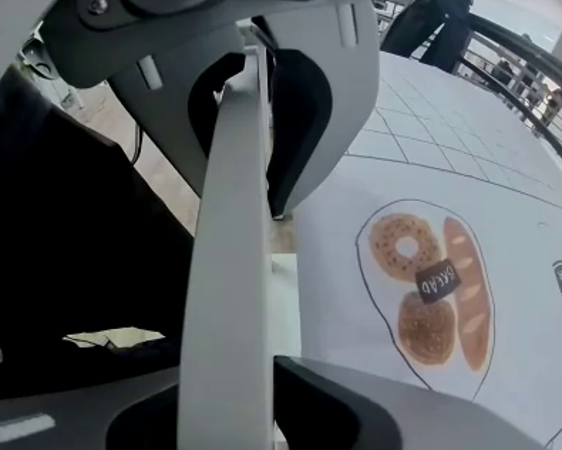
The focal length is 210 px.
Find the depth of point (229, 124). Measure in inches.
It's 3.4 in away.
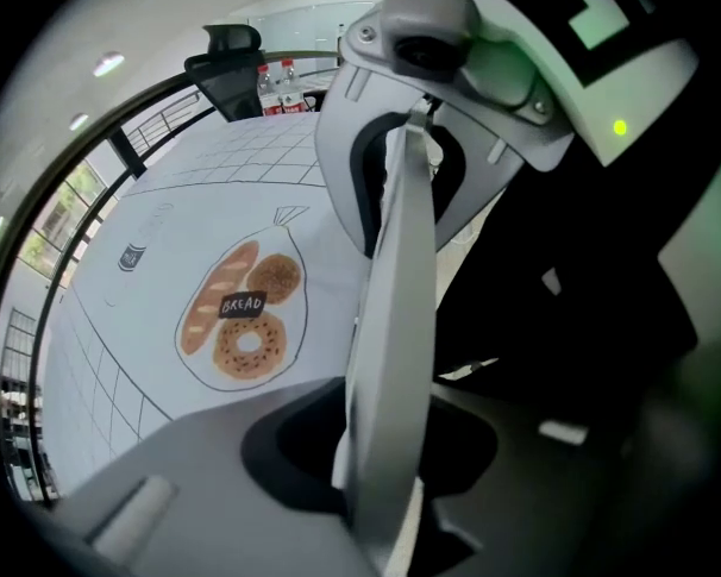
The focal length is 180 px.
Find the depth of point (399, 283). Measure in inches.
It's 2.7 in away.
